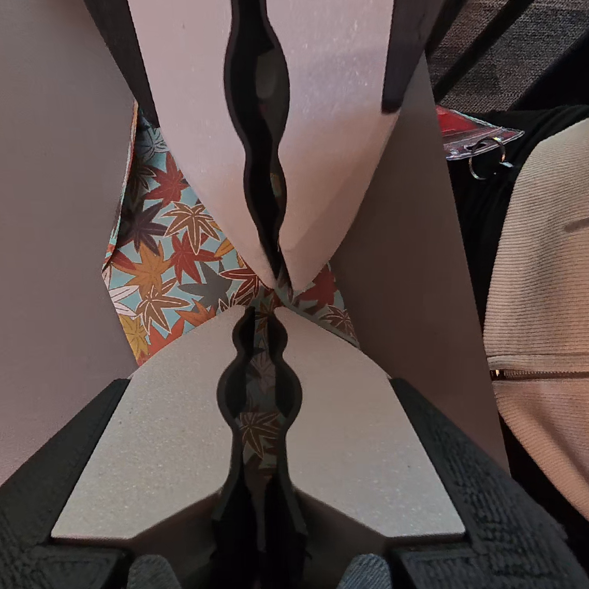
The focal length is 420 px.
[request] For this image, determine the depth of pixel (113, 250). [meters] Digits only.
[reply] 0.138
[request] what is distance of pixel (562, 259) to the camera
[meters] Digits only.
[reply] 0.215
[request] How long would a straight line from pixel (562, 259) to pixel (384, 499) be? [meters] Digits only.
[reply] 0.193
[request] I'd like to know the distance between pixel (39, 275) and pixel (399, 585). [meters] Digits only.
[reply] 0.132
